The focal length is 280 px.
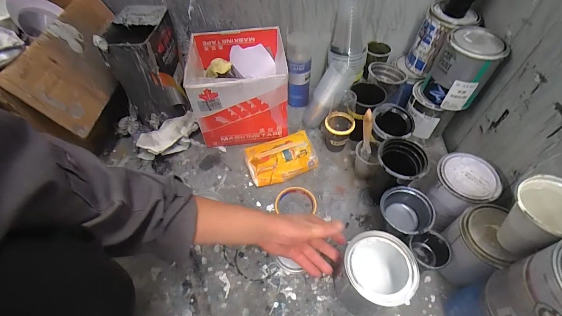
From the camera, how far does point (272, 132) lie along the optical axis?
0.71 m

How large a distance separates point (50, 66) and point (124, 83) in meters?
0.14

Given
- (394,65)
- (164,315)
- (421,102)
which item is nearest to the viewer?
(164,315)

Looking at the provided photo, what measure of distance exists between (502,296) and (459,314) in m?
0.12

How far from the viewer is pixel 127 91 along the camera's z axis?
0.68 m

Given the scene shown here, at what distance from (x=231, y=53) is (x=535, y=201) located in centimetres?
71.0

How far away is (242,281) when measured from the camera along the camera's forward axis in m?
0.54

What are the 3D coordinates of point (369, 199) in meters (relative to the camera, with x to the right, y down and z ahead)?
(0.202, 0.095, 0.642)

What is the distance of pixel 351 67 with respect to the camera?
690 millimetres

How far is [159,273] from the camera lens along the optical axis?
0.56 meters

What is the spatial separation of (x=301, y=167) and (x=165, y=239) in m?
0.36

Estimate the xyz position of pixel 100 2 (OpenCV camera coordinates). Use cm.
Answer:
(-43.5, -37.6, 67.6)

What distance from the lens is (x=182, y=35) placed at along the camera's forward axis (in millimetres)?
770

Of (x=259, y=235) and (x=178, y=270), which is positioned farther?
(x=178, y=270)

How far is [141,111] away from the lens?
2.396 feet

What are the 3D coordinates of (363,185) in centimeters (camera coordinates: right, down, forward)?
(19.4, 6.5, 66.1)

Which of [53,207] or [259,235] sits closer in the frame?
[53,207]

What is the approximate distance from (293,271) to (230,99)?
383 millimetres

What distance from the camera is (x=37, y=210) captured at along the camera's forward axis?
0.707 ft

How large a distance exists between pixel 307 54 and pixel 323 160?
0.28 metres

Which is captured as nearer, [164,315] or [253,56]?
[164,315]

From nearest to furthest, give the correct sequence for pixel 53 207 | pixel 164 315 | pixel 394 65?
pixel 53 207 → pixel 164 315 → pixel 394 65

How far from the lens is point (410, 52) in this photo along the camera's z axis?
698mm
